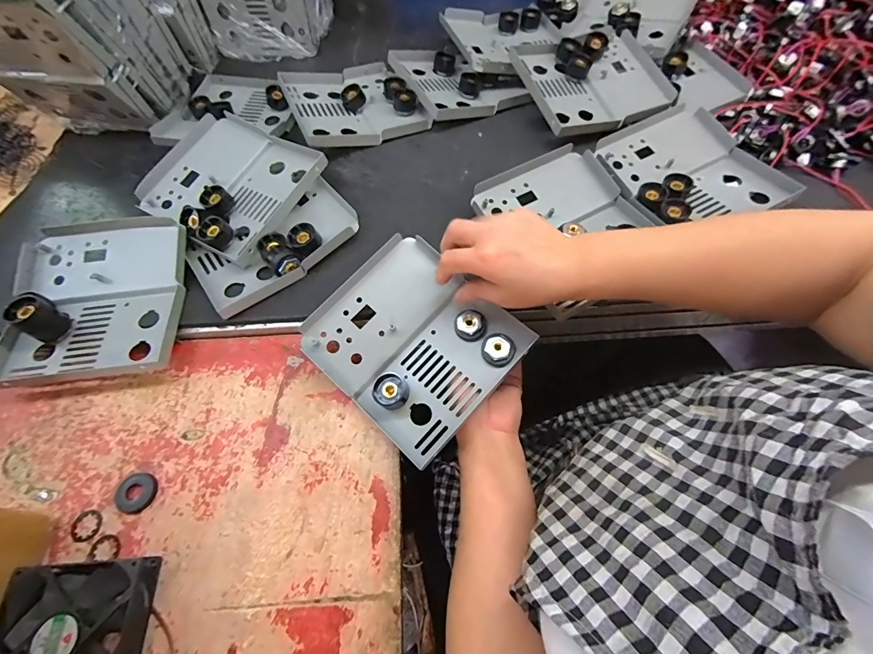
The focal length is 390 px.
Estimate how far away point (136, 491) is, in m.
0.321
